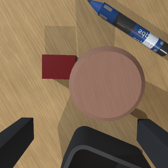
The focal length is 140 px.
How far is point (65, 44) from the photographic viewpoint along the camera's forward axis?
0.740 feet

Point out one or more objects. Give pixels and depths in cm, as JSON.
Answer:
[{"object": "can", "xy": [106, 83], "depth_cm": 9.6}, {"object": "block", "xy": [57, 66], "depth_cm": 19.3}, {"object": "marker", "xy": [131, 28], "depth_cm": 20.2}]

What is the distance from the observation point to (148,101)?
23.2cm

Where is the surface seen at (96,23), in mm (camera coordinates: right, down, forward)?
(19, -92, 221)

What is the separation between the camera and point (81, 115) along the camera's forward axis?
0.238m

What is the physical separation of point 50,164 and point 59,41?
0.682 ft

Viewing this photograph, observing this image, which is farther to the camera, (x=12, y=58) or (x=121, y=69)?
(x=12, y=58)

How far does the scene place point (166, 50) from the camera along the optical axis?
205 mm

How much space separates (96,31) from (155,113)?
0.161 metres

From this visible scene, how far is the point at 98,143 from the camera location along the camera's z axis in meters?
0.199

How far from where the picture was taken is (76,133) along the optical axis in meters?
0.220

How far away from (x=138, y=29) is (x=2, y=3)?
0.681 ft

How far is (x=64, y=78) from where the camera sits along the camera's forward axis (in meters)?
0.195

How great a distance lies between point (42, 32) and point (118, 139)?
21.1 centimetres

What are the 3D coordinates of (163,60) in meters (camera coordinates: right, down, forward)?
(0.124, -0.037, 0.224)

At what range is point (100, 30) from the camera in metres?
0.221

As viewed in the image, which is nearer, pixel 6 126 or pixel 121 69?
pixel 121 69
